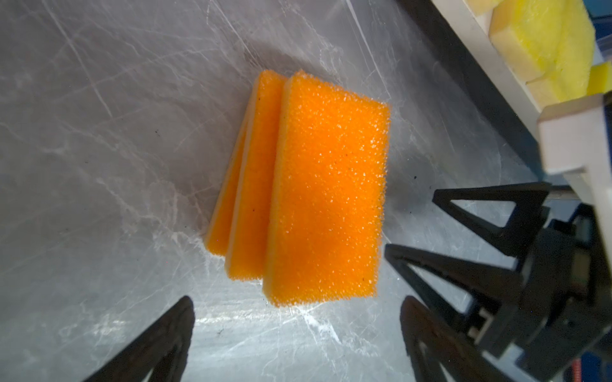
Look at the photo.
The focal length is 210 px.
If you packed items into a bag while scanning the picture left to right, would the orange-topped rectangular foam sponge located at <328, 187> go in after the orange sponge located at <220, 226>?
yes

Using only one horizontal arrow key, which one, left or right, walks a crosshair from the orange-topped rectangular foam sponge located at <328, 187> onto the orange sponge located at <220, 226>?
left

